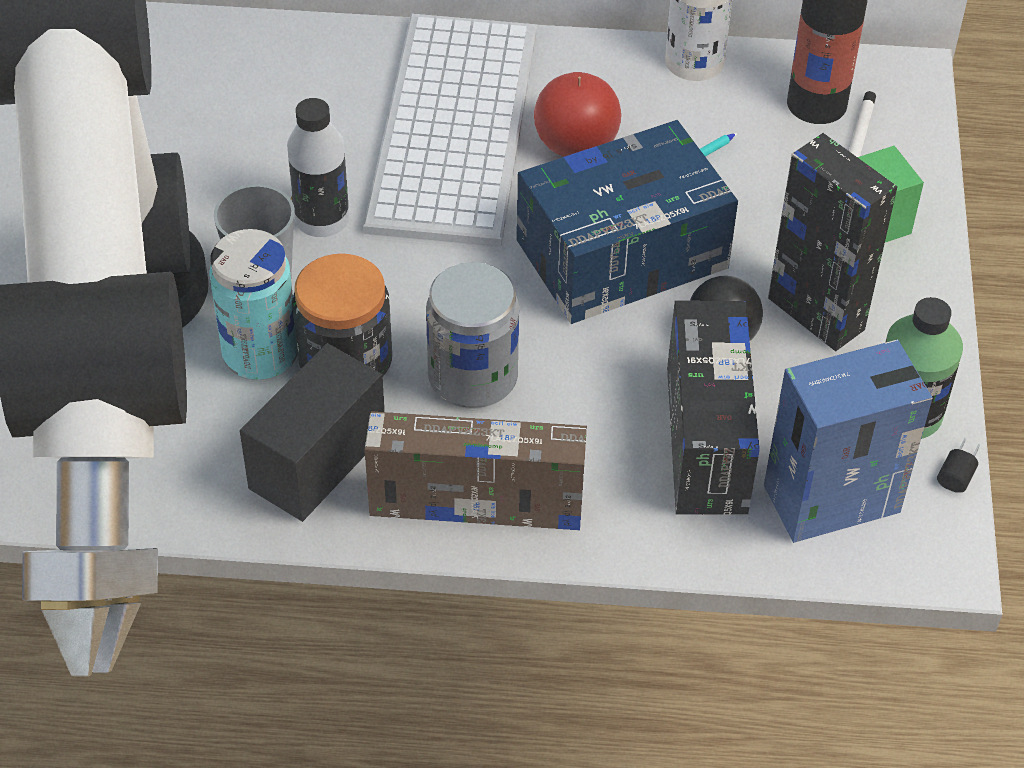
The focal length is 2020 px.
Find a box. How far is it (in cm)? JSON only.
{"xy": [475, 470], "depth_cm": 163.0}
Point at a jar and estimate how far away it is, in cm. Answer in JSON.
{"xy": [343, 310], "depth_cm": 170.2}
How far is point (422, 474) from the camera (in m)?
1.64
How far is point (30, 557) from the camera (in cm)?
131.7
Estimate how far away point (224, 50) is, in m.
2.05
